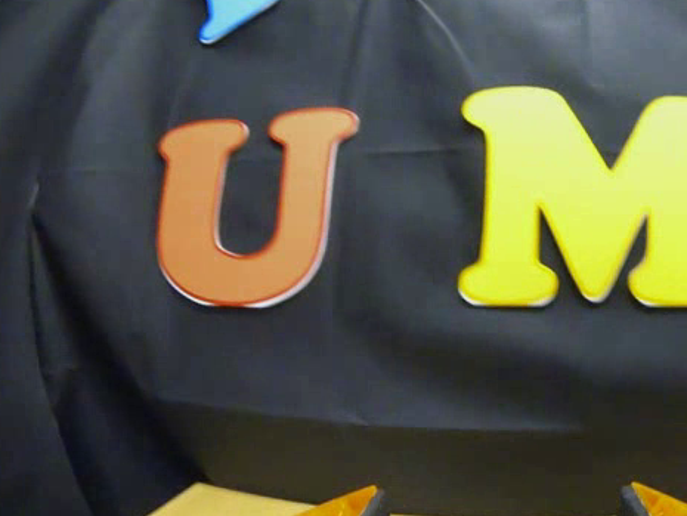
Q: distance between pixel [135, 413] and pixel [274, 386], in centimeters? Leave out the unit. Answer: 31.2
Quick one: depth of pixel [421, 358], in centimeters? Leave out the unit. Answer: 53.1
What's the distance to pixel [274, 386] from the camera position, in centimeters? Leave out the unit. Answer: 59.4
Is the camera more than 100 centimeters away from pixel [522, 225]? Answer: no
